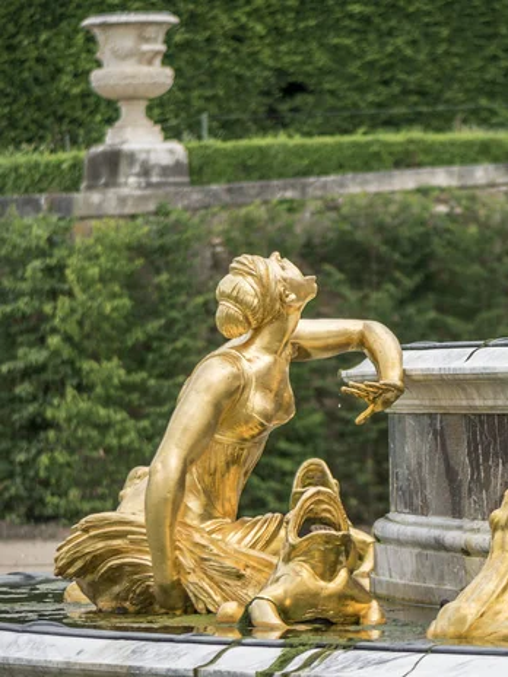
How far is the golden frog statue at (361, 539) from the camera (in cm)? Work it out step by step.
Opposite edges: (296, 471), (370, 585)
Real span: about 40.5 cm
Apparent span = sqrt((370 - 296)^2 + (585 - 471)^2) = 136 px
Focal length: about 3900 px
Distance from the camera = focal length * real span / apparent span = 3900 * 40.5 / 136 = 1161.4 cm
